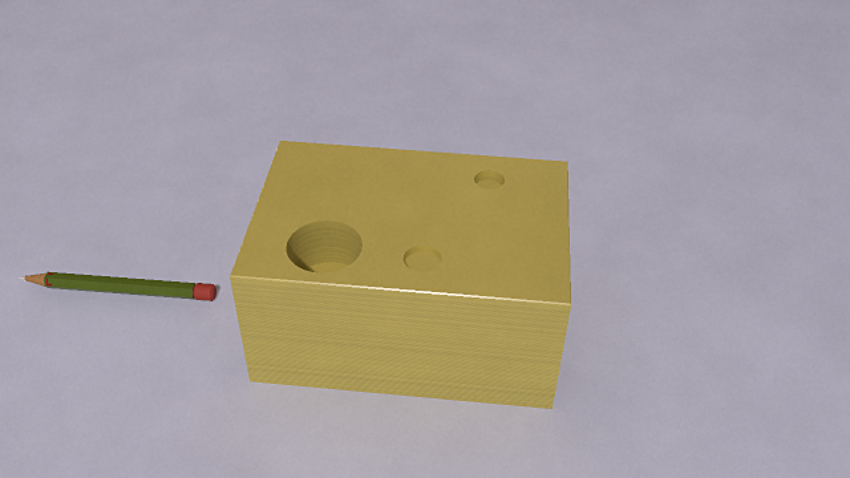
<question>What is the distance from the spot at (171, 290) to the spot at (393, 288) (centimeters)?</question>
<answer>12.6</answer>
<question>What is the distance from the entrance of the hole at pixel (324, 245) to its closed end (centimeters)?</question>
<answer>2.3</answer>
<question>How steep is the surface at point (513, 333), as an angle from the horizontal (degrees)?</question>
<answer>90</answer>
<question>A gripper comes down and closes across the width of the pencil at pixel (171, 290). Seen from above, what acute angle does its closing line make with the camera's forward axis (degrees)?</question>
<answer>5</answer>
